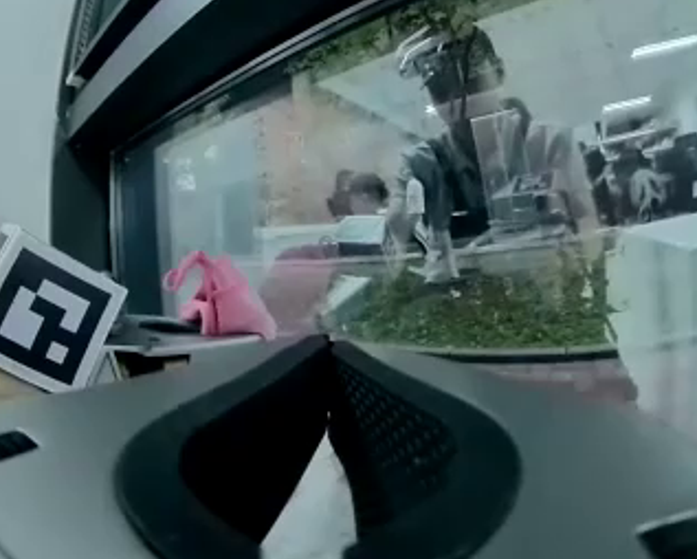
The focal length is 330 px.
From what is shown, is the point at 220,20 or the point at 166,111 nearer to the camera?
the point at 220,20

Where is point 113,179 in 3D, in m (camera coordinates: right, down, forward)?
(-0.397, -0.145, 0.464)

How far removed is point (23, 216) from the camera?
0.369 metres

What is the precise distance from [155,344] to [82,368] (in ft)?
0.172

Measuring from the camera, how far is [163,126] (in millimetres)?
376

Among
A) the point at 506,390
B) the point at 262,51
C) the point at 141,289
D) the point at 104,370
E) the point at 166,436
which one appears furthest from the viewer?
the point at 141,289

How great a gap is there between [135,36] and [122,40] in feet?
0.254

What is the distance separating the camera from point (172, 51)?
0.708 feet

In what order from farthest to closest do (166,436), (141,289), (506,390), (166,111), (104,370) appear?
(141,289) → (166,111) → (104,370) → (506,390) → (166,436)

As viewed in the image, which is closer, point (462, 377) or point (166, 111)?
point (462, 377)

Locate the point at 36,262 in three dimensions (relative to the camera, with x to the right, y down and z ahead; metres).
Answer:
(-0.162, 0.003, 0.136)

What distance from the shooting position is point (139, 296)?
0.521m

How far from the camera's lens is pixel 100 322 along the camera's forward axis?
157mm

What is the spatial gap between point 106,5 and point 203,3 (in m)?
0.447

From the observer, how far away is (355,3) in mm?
184

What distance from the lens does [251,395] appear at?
78 mm

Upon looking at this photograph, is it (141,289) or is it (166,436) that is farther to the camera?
(141,289)

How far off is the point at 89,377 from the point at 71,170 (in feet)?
1.482

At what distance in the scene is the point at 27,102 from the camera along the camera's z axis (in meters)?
0.335

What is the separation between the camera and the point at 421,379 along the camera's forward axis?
0.087 meters

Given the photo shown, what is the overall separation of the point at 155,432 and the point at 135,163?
0.558 m

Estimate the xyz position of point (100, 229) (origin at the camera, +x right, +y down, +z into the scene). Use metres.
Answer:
(-0.407, -0.058, 0.465)

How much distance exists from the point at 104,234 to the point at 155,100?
0.934ft
